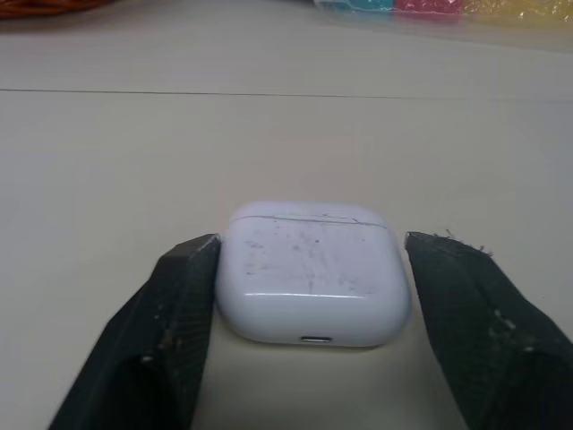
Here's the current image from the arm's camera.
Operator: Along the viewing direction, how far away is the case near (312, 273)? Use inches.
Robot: 3.5 inches.
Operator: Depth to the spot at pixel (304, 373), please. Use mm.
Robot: It's about 84 millimetres away.
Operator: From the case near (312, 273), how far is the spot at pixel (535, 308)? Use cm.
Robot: It's about 4.7 centimetres.
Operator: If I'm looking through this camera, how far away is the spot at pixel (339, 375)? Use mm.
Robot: Looks like 84 millimetres.
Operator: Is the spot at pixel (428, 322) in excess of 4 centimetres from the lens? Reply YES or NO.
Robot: YES
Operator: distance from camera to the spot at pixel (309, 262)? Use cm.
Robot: Depth: 9.2 centimetres.
